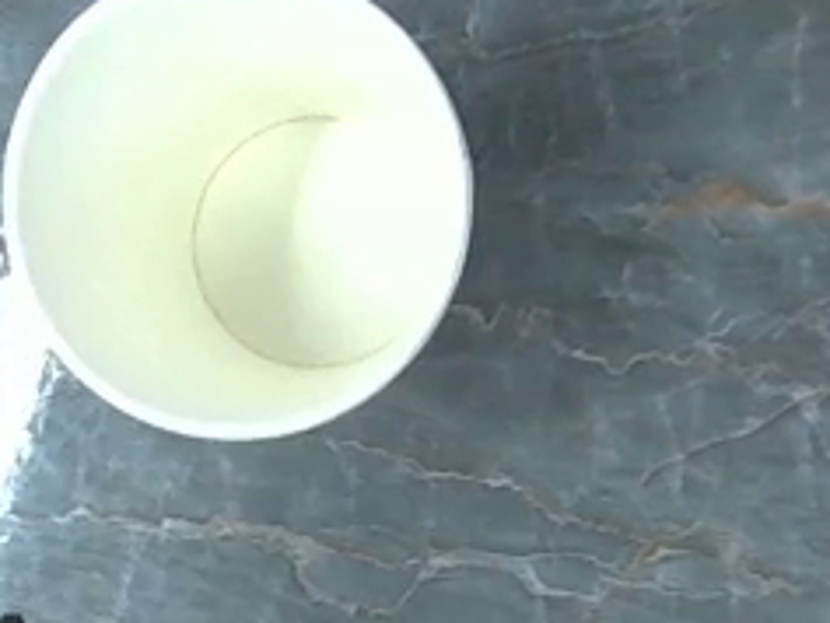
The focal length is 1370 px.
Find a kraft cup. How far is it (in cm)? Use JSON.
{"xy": [232, 155], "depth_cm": 34.0}
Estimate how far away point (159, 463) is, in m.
0.352
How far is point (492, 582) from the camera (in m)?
0.347
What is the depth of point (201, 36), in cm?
27.4
